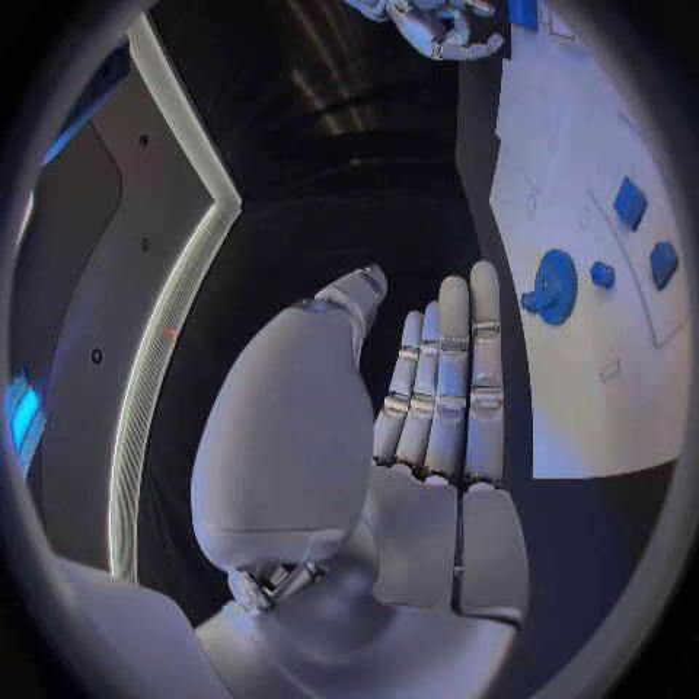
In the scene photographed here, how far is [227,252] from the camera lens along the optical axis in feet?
4.102

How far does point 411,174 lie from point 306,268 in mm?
710

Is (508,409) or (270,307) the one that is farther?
(270,307)

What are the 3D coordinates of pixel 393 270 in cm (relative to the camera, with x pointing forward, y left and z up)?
(76.9, -17.4, 26.1)

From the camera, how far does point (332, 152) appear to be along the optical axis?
964 mm

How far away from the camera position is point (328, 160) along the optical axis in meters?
1.014

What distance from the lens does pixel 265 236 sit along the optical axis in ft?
3.694

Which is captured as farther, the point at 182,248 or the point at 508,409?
the point at 182,248

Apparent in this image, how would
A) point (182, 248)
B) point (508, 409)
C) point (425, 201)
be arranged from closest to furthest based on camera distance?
1. point (508, 409)
2. point (425, 201)
3. point (182, 248)

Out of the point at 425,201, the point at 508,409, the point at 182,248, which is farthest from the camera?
the point at 182,248

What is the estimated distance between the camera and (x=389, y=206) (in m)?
0.869

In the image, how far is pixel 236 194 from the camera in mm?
1333

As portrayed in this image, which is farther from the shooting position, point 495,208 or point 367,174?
point 367,174

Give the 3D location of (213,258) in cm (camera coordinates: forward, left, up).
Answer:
(130.8, 113.1, 59.7)

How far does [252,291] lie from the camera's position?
1009mm

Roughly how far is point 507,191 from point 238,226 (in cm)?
171.2

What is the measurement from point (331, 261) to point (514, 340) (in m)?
0.802

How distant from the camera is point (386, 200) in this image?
34.88 inches

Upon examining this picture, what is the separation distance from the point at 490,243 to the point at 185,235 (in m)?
1.884

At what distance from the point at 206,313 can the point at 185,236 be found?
2.011 feet

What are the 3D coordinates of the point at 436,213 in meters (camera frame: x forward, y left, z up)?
(0.778, -0.392, 0.505)

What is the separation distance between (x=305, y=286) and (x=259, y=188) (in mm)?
1022

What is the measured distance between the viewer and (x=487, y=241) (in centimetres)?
31.9
